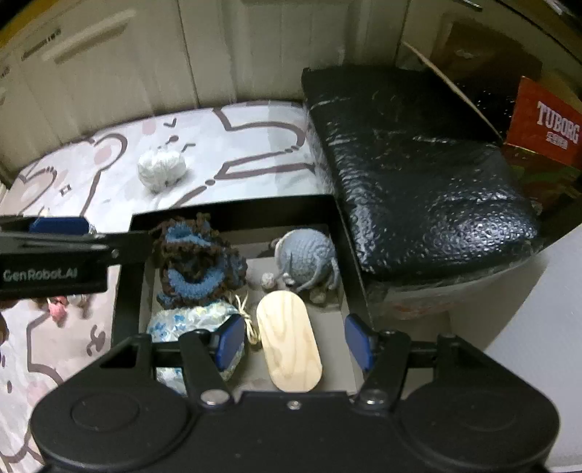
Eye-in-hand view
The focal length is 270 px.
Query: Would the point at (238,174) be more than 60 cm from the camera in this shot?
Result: No
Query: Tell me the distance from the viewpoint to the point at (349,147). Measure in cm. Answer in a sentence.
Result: The depth of the point at (349,147) is 24.5 cm.
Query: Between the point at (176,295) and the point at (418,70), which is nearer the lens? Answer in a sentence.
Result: Of the point at (418,70) and the point at (176,295), the shallower in depth is the point at (176,295).
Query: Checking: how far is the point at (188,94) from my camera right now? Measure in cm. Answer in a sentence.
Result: By my estimate, the point at (188,94) is 36.6 cm from the camera.
